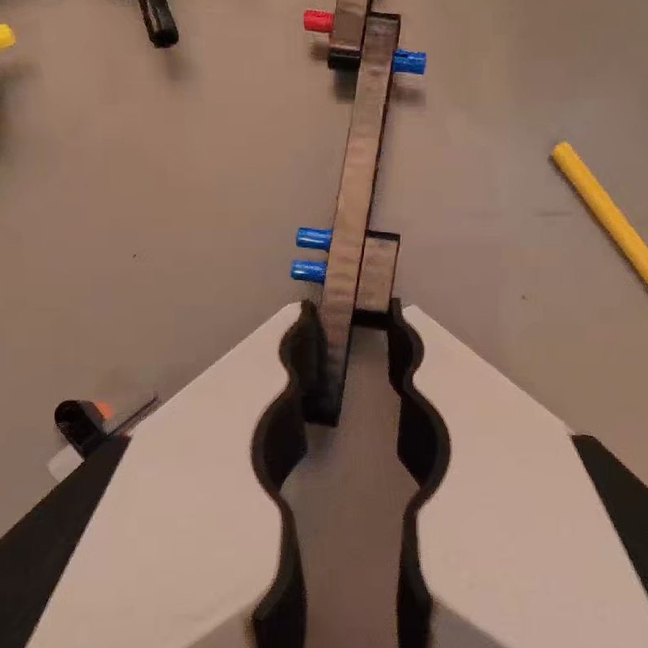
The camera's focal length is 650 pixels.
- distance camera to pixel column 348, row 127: 17 cm
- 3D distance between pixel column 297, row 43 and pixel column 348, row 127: 3 cm
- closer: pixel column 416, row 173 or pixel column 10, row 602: Pixel column 10, row 602
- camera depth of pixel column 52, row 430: 17 cm
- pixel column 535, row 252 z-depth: 17 cm
